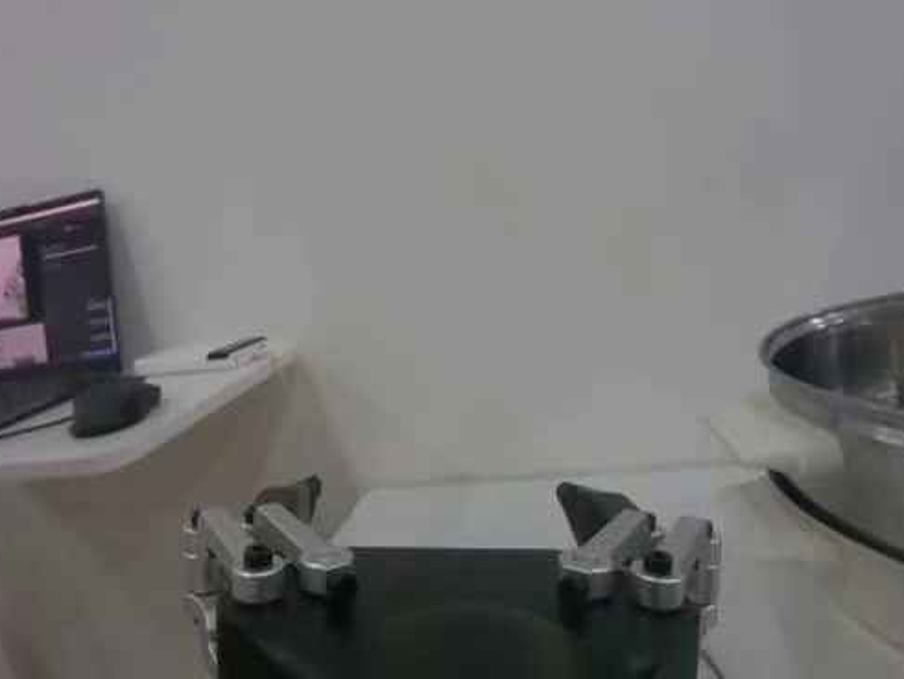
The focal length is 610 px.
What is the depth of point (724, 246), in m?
0.652
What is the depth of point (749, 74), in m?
0.614
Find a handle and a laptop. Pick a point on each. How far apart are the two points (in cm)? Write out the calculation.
Handle: at (770, 440), depth ≈ 31.3 cm
Laptop: at (11, 268), depth ≈ 88.7 cm
Offset across the image ≈ 79.7 cm
Depth offset = 88.7 - 31.3 = 57.4 cm
Total distance = √(offset across the image² + depth offset²) = √(79.7² + 57.4²) = 98.2 cm
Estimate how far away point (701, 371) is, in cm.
68.3
